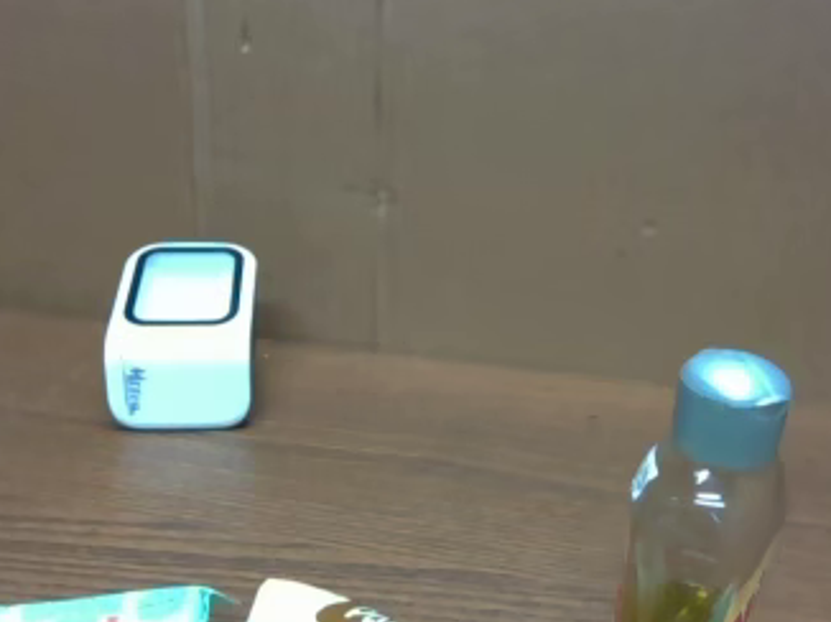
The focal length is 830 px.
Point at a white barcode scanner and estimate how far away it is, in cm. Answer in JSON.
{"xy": [177, 355], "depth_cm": 50.5}
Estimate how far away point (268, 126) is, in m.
0.600
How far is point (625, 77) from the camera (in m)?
0.527
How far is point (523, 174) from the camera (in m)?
0.568
